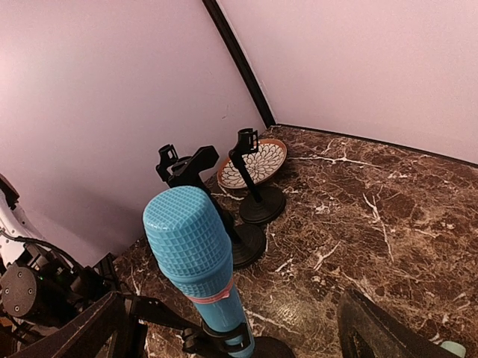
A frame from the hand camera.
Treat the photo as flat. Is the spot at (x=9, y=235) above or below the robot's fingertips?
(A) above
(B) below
A
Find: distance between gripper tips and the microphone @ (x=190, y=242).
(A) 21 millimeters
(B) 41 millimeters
B
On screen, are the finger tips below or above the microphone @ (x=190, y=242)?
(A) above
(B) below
B
